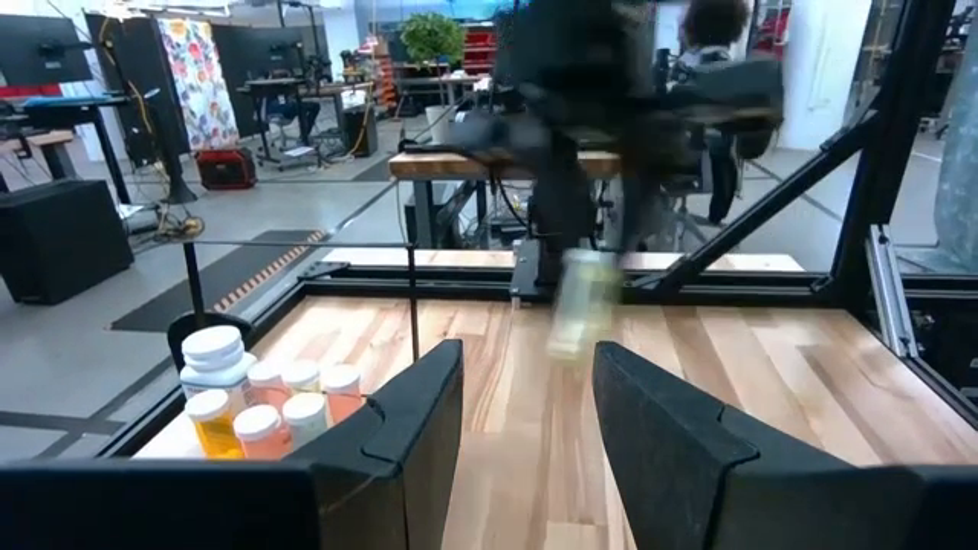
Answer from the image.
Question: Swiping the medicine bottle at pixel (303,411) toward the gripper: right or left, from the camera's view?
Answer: Right

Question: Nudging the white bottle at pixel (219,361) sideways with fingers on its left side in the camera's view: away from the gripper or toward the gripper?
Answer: Toward the gripper

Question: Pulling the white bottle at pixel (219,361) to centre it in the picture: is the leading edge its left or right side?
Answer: Right

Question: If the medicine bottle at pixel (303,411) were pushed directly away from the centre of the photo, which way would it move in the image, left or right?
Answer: Left

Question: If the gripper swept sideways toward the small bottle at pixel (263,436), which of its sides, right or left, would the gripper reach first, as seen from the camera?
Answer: Right

